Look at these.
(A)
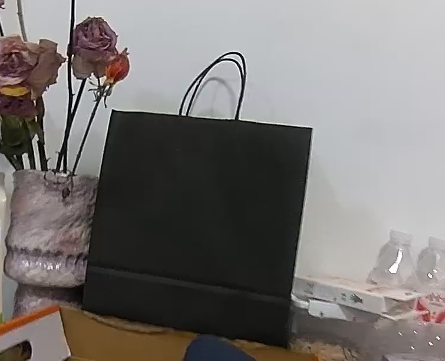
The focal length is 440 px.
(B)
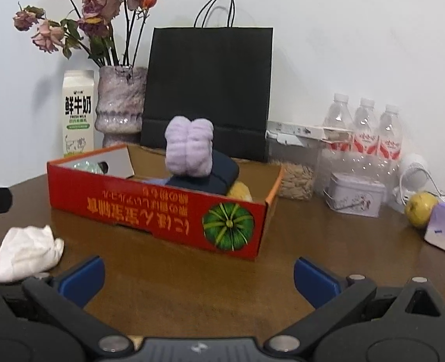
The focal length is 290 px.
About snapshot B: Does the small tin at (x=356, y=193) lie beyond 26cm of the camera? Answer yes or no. yes
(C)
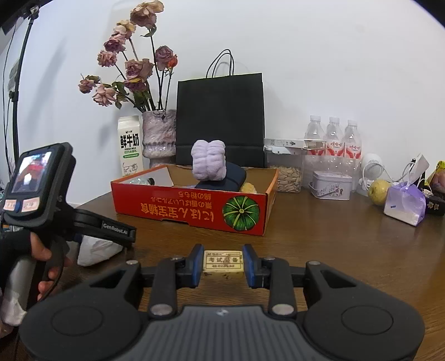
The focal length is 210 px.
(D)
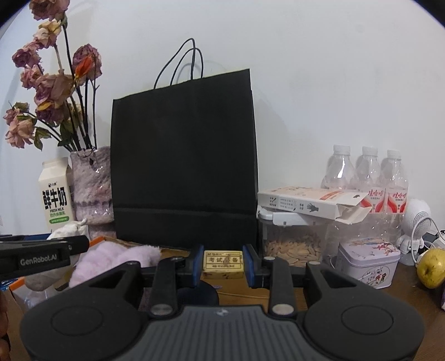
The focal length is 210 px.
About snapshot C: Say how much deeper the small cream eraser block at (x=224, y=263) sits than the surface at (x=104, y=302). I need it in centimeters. 6.7cm
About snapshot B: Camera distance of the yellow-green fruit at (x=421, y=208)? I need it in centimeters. 44.0cm
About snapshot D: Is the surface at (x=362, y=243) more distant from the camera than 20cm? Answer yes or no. yes
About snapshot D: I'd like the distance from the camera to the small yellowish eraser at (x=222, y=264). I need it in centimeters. 12.0cm
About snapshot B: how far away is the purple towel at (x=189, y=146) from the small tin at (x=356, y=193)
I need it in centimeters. 34.1cm
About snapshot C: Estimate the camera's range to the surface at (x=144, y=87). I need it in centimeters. 49.1cm
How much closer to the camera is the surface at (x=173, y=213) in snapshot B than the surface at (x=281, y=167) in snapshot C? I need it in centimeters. 21.4cm
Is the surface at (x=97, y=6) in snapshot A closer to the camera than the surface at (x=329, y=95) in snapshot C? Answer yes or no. no
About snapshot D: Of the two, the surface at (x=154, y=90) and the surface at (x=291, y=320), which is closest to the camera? the surface at (x=291, y=320)
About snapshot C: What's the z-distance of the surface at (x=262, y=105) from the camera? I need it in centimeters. 47.9cm
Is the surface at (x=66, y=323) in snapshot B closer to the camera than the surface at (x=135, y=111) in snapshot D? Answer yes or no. yes
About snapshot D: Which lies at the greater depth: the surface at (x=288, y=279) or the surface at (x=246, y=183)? the surface at (x=246, y=183)
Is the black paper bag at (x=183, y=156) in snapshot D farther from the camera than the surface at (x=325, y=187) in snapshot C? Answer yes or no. no
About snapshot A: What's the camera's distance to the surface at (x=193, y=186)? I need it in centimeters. 52.0cm
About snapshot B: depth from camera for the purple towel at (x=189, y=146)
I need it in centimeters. 33.3cm
